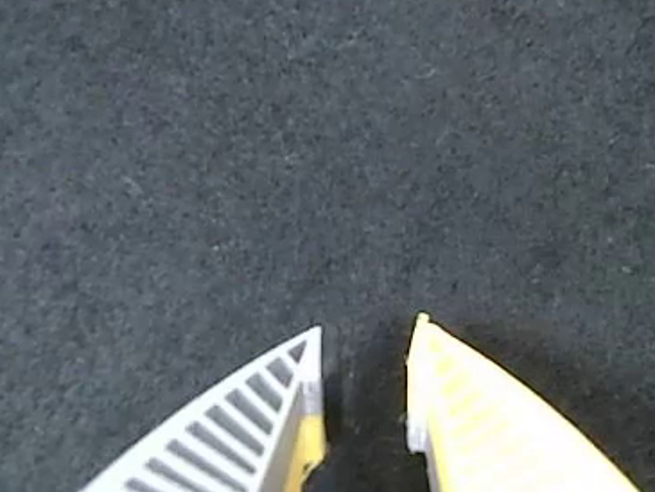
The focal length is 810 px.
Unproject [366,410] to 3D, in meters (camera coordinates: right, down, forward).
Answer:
(0.006, 0.026, 0.130)

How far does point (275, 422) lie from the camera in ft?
0.336

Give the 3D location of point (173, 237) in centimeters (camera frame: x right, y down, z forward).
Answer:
(-2.5, -0.1, 13.2)

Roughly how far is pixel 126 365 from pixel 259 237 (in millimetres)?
28

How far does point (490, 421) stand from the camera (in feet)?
0.328

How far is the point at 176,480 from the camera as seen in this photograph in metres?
0.093

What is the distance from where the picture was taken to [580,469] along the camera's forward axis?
90 millimetres

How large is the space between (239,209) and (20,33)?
0.046 meters

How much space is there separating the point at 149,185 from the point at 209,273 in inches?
0.67

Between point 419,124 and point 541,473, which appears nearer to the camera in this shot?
point 541,473

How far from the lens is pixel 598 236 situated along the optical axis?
0.127 m

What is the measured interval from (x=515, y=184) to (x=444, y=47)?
0.025 meters

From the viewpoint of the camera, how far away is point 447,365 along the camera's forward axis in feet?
0.367

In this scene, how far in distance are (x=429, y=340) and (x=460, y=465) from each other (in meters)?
0.028

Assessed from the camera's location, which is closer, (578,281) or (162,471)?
(162,471)

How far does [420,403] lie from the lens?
11.2cm

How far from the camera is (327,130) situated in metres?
0.131

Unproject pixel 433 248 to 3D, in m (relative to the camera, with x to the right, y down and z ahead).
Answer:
(0.017, 0.000, 0.129)

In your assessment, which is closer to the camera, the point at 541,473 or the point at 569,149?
the point at 541,473

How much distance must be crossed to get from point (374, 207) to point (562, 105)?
0.112 feet

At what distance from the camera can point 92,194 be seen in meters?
0.132
